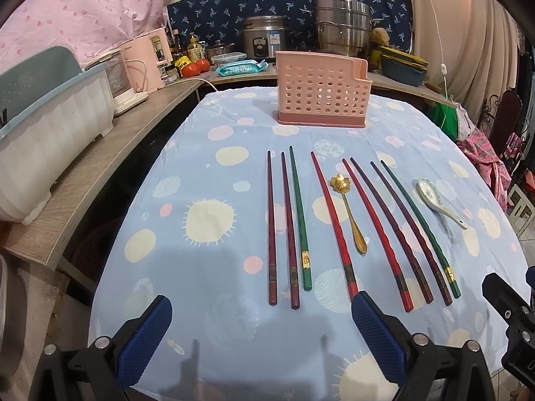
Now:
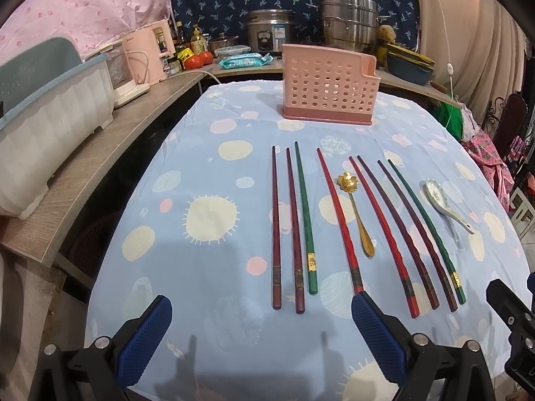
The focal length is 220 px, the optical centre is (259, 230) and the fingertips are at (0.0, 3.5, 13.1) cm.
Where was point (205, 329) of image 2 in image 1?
[204, 328]
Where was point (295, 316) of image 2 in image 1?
[291, 312]
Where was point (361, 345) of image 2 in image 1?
[357, 339]
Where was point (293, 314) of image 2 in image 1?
[288, 309]
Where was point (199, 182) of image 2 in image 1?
[197, 187]
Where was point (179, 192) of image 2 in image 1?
[178, 197]
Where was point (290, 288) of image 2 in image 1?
[285, 285]
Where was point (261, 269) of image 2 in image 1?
[257, 268]
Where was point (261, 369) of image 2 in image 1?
[258, 364]
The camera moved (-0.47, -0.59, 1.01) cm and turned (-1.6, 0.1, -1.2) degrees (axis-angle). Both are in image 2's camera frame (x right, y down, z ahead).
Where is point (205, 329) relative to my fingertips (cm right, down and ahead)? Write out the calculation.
Match in image 1: (204, 328)
Lens distortion: too large to triangulate
Depth ~ 17.4 cm
Right of the camera ~ -4.7 cm
Down from the camera ~ 8.7 cm
Offset = (right, down, depth) - fingertips = (-4.7, 8.7, 17.4) - (0.0, 3.5, 13.1) = (-4.7, 5.2, 4.3) cm
Between the fingers? no
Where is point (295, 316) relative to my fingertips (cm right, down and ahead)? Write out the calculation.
Match in image 1: (291, 312)
Lens distortion: too large to triangulate
Depth ~ 17.6 cm
Right of the camera ~ 3.1 cm
Down from the camera ~ 7.4 cm
Offset = (right, down, depth) - fingertips = (3.1, 7.4, 17.6) - (0.0, 3.5, 13.1) = (3.1, 3.9, 4.5) cm
Between the fingers? no
